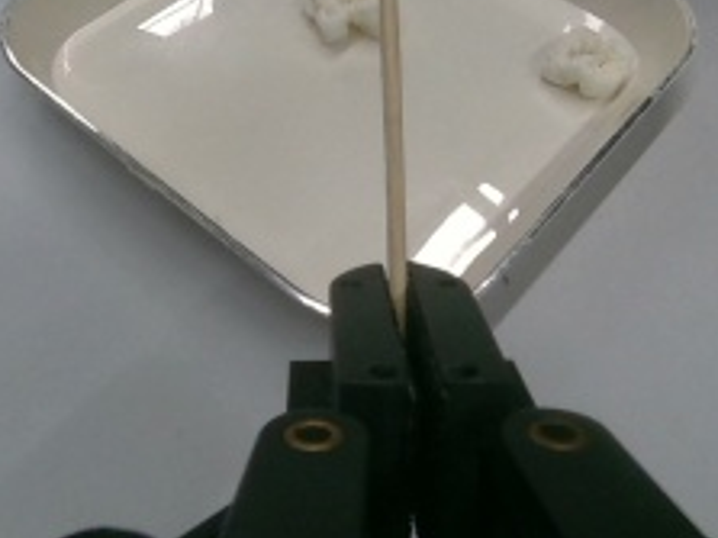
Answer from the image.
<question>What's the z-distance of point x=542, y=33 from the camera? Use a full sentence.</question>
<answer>Point x=542, y=33 appears at a camera distance of 21.7 centimetres.</answer>
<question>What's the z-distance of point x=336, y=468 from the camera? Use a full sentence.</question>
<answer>Point x=336, y=468 appears at a camera distance of 6.6 centimetres.</answer>
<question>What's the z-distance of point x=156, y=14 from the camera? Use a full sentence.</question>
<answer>Point x=156, y=14 appears at a camera distance of 21.0 centimetres.</answer>
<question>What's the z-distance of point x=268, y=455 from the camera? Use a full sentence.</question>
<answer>Point x=268, y=455 appears at a camera distance of 6.7 centimetres.</answer>
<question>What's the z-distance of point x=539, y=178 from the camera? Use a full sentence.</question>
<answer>Point x=539, y=178 appears at a camera distance of 18.8 centimetres.</answer>
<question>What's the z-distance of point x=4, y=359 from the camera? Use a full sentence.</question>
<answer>Point x=4, y=359 appears at a camera distance of 15.1 centimetres.</answer>
